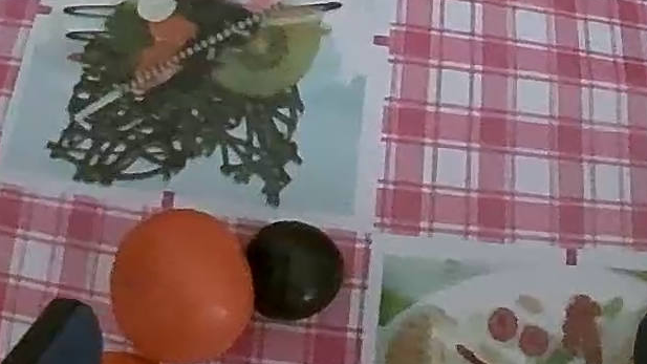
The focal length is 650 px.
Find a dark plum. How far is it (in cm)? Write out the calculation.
Position in the image: (294, 271)
Opposite edges: (287, 220), (305, 319)
Size in the image = sqrt((305 - 287)**2 + (319 - 220)**2) = 101 px
Physical size ~ 2.7 cm
Distance from the camera = focal length * physical size / size in the image = 650 * 2.7 / 101 = 17.4 cm
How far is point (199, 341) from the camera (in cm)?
14.8
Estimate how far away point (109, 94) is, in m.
0.197
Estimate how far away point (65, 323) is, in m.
0.091
